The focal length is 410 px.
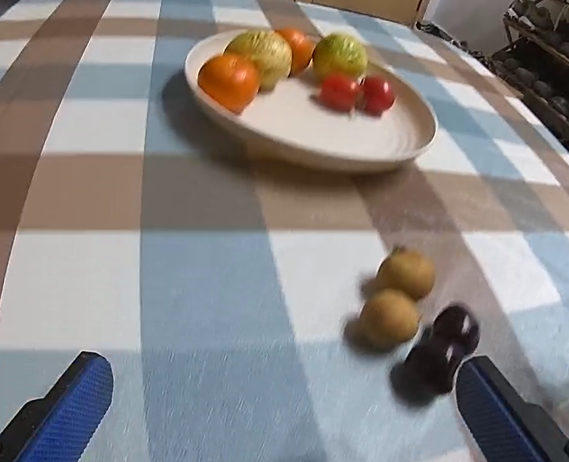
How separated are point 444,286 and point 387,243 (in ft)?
0.137

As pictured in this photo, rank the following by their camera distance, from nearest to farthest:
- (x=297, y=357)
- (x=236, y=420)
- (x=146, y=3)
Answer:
(x=236, y=420), (x=297, y=357), (x=146, y=3)

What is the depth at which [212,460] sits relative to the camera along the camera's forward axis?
0.432ft

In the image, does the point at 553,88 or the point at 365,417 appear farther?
the point at 553,88

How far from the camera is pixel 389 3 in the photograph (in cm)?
233.8

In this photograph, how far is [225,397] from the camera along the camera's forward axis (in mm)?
151

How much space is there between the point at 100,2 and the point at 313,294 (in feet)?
1.498

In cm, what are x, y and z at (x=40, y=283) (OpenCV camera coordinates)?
(-11.0, 2.3, 16.2)

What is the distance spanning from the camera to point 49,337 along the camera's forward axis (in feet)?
0.481

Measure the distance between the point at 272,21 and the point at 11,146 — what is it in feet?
1.179

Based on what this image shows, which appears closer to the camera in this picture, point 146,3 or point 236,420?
point 236,420

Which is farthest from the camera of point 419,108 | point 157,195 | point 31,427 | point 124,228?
point 419,108

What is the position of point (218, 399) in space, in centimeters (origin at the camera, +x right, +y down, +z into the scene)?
(-2.5, 6.5, 15.0)

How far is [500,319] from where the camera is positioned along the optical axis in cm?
21.3

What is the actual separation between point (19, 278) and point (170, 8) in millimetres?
401

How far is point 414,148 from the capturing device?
0.298m

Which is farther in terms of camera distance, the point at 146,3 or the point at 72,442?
the point at 146,3

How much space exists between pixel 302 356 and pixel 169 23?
15.02 inches

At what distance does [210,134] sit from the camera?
0.267m

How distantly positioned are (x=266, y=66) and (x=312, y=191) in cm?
11.0

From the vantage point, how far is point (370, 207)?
0.252 m

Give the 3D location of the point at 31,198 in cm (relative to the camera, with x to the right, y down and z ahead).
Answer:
(-13.6, -1.8, 19.4)

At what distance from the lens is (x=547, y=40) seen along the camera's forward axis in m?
1.365
